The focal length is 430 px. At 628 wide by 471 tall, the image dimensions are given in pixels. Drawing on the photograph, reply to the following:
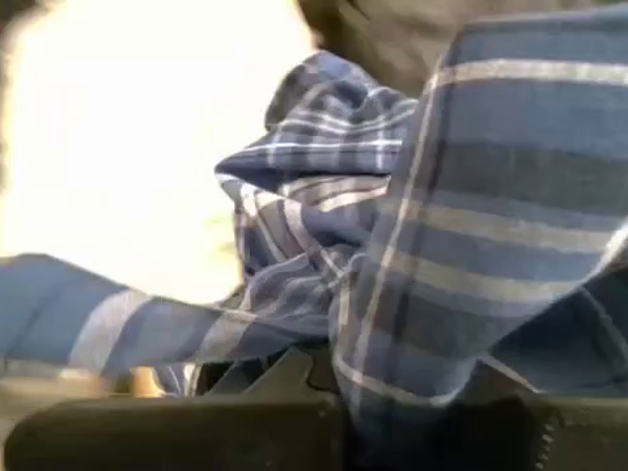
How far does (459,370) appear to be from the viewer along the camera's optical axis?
0.203ft

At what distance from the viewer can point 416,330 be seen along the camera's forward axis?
6.1 centimetres

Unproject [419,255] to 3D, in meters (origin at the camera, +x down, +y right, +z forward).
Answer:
(0.003, 0.015, 0.060)

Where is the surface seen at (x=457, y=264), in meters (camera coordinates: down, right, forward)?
(0.004, 0.019, 0.057)

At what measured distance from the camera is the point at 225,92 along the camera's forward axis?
50.9 centimetres

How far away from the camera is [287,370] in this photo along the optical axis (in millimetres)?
64

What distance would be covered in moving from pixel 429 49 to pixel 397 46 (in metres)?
0.04

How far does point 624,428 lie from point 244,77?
0.54 meters

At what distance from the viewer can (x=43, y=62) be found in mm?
519

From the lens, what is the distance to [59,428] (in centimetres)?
3.4

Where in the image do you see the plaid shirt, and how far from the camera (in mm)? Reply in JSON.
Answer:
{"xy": [349, 373], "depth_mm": 63}

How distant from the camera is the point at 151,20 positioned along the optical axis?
541 millimetres

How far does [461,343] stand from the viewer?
0.192 ft

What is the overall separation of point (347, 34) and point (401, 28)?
74 mm

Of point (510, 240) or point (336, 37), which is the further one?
point (336, 37)

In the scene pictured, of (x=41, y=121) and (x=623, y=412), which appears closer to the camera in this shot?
(x=623, y=412)
